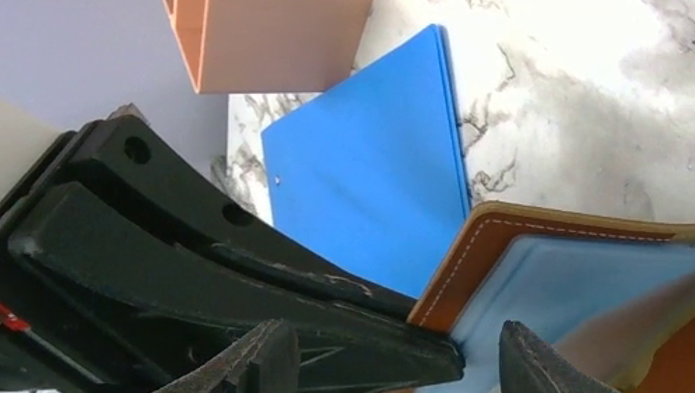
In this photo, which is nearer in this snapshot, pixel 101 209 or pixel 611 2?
pixel 101 209

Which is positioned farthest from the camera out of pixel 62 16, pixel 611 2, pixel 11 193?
pixel 62 16

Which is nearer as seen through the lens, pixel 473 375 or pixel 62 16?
pixel 473 375

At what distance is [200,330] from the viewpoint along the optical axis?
18.4 cm

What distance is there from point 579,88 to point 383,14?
149 millimetres

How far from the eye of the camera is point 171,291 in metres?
0.165

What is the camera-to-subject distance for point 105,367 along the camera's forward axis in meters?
0.171

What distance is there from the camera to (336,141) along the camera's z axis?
0.374 m

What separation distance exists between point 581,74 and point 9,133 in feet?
0.591

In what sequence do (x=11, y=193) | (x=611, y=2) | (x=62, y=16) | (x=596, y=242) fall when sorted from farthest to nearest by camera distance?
(x=62, y=16) → (x=611, y=2) → (x=11, y=193) → (x=596, y=242)

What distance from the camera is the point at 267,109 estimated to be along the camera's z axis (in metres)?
0.525

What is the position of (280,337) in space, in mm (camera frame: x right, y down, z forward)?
(-14, 30, 130)

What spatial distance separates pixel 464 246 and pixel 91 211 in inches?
3.76

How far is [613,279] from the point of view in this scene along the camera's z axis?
0.159 meters

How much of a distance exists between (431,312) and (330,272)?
0.033 meters

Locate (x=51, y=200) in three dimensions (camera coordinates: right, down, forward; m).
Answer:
(-0.074, 0.002, 0.161)

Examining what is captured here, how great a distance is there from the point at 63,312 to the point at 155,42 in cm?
51.0

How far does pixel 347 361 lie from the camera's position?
0.181 meters

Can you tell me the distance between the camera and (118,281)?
15.9cm

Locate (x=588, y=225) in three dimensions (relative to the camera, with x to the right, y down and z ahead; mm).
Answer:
(61, 7, 148)

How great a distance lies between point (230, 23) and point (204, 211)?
6.66 inches

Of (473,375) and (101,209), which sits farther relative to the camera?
(473,375)

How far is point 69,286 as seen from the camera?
0.529 ft
